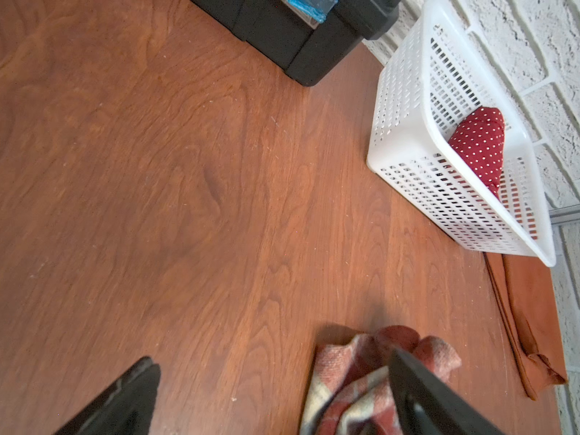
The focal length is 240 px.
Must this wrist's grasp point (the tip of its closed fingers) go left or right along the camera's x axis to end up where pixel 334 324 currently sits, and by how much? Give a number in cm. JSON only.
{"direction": "right", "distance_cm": 5.0}

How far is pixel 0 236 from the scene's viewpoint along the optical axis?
0.433ft

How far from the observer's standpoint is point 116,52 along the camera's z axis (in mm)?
194

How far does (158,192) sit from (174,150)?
0.038 m

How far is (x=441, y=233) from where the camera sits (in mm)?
427

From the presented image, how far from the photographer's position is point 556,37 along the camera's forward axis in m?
0.412

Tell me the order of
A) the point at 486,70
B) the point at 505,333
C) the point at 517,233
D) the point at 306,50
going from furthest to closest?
the point at 505,333 → the point at 486,70 → the point at 517,233 → the point at 306,50

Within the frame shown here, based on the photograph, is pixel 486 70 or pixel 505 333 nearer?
pixel 486 70

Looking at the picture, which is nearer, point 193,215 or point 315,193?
point 193,215

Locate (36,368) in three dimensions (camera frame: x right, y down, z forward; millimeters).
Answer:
(-143, 79, 127)

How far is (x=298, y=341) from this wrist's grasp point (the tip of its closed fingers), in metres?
0.143

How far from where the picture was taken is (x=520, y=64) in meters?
0.451

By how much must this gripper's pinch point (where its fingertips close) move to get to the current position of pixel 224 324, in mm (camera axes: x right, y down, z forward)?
(-48, 28, 97)

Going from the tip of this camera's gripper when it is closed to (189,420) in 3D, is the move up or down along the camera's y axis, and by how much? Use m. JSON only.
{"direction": "down", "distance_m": 0.080}

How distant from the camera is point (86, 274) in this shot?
0.491 ft

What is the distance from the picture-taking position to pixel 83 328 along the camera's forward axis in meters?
0.143

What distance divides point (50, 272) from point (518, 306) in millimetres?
711

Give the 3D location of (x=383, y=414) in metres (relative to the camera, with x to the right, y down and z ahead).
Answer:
(0.078, 0.154, 0.204)

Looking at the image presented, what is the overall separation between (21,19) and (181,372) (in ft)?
0.848

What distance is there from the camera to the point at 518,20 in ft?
1.324

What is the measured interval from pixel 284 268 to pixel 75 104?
20.3 cm

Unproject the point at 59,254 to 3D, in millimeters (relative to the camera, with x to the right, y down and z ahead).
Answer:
(-145, 22, 145)

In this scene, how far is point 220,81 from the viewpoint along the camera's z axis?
0.244m

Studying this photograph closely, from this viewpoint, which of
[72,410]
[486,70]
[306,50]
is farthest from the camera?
[486,70]

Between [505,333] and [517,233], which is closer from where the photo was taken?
[517,233]

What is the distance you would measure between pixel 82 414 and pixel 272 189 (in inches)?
8.12

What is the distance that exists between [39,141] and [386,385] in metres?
0.313
